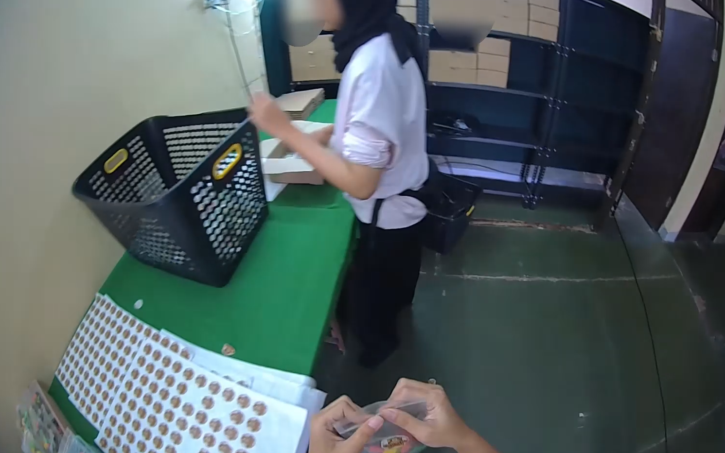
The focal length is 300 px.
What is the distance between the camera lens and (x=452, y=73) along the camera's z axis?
162.2 cm

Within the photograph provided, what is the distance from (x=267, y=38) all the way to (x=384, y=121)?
1.442m

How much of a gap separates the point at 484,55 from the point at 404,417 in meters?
1.883

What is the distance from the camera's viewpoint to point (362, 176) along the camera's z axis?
2.030 ft

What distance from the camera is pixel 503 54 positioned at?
4.743 ft

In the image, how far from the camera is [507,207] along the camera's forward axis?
6.492 feet

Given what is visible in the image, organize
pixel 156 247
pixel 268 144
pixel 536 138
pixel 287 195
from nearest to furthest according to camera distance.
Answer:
pixel 156 247
pixel 287 195
pixel 268 144
pixel 536 138

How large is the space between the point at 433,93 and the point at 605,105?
1246 millimetres

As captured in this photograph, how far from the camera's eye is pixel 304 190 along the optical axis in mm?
1045

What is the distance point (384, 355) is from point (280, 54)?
1.844 m

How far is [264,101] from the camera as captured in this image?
23.63 inches

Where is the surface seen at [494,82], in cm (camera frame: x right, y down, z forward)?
(81.7, -89.9, 157.4)

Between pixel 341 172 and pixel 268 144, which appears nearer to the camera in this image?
pixel 341 172

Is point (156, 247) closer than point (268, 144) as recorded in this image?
Yes

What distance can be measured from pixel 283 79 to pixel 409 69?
58.95 inches

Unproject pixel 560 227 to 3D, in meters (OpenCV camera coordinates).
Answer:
(1.488, 0.026, 1.897)

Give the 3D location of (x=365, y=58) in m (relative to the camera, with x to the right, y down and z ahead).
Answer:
(0.002, -0.327, 0.518)

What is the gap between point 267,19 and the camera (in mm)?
1366

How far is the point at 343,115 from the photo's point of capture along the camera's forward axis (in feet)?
1.902

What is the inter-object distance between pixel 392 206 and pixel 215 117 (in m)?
0.612

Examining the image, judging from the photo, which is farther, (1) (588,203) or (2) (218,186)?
(1) (588,203)

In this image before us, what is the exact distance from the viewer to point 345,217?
0.894 metres

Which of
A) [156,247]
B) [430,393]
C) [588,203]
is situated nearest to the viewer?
[430,393]
